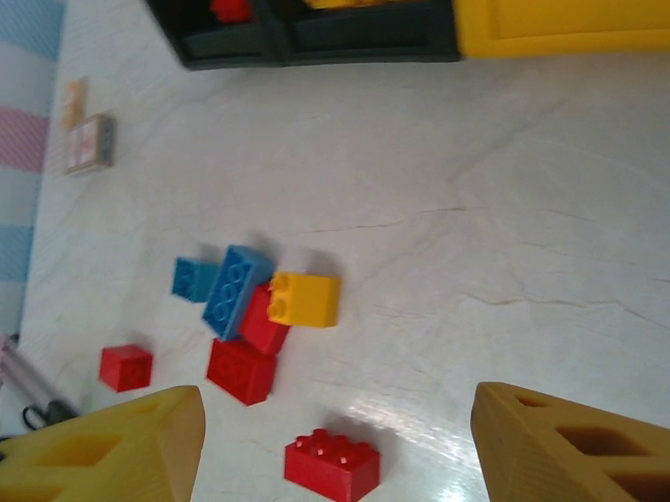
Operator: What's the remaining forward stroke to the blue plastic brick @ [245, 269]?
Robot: 188 millimetres.
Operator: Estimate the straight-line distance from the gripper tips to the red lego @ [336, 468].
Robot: 151 millimetres.
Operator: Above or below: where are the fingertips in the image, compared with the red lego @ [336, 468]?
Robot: Above.
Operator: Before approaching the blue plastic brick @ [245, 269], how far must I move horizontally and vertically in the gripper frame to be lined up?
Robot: Left: 62 millimetres / down: 67 millimetres.
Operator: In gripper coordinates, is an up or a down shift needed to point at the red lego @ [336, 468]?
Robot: Down.
